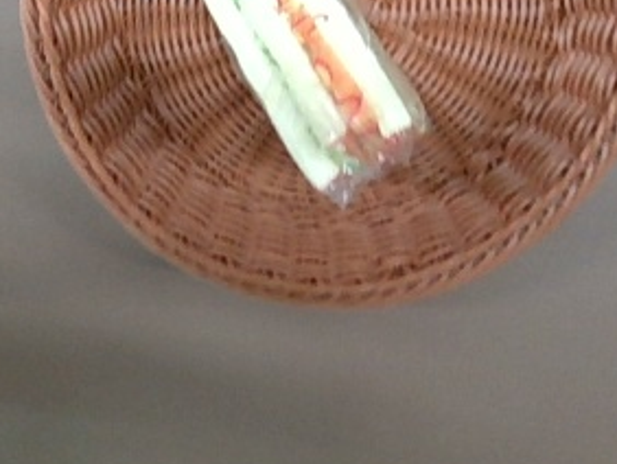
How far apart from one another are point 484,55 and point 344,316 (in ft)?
0.549

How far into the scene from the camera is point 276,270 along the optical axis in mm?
441

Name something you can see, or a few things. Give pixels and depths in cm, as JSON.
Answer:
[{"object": "wedge", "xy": [305, 40], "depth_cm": 35.4}]

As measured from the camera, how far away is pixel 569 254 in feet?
1.600

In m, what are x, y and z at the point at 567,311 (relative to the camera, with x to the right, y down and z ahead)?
(0.148, 0.046, 0.501)

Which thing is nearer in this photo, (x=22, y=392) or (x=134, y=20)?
(x=134, y=20)

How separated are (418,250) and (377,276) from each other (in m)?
0.025

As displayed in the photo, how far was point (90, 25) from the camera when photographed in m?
0.415

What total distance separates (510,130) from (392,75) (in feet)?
0.386

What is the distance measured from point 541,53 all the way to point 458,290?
140 mm

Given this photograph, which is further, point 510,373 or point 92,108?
point 510,373

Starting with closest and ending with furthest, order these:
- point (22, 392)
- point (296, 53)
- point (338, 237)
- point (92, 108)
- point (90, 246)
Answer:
1. point (296, 53)
2. point (92, 108)
3. point (338, 237)
4. point (90, 246)
5. point (22, 392)

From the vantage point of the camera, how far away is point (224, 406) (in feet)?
1.732

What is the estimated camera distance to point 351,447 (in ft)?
1.761

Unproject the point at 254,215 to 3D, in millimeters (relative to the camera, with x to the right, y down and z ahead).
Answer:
(-29, -9, 457)

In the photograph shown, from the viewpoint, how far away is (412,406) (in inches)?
20.69

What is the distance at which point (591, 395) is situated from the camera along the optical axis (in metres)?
0.520

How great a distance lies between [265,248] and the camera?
1.471 feet
